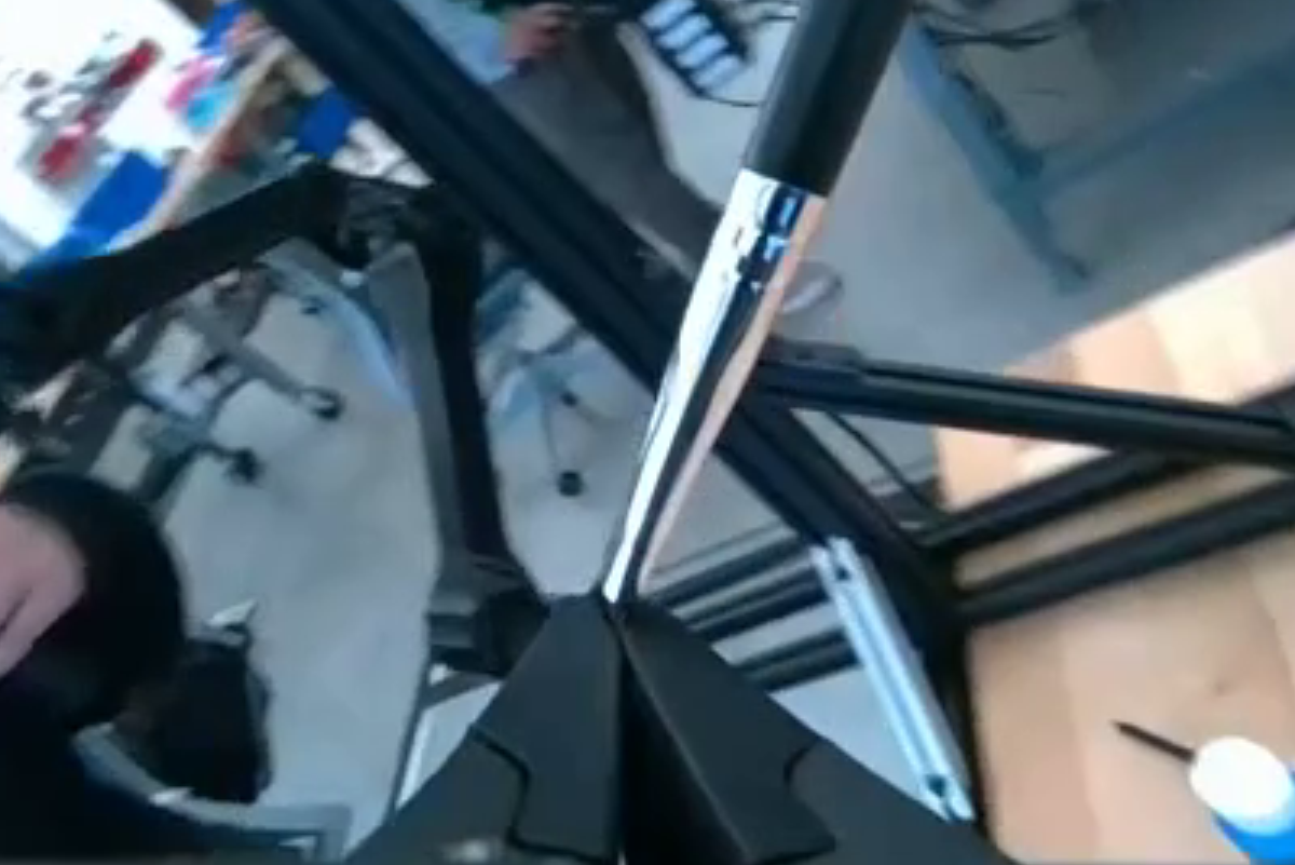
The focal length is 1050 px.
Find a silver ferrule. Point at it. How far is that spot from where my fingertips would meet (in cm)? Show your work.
Where the fingertips would meet: at (621, 647), depth ≈ 10.9 cm
Silver ferrule: at (772, 212), depth ≈ 8.5 cm
Ahead = object depth − fingertip depth = 8.5 − 10.9 = -2.4 cm
Right of the fingertips ≈ 1.0 cm
Down from the fingertips ≈ -3.9 cm
Total distance = √(ahead² + right² + down²) = √((-2.4)² + 1.0² + (-3.9)²) = 4.7 cm
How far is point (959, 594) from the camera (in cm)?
59.4
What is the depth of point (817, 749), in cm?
7.2
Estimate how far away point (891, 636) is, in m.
0.546
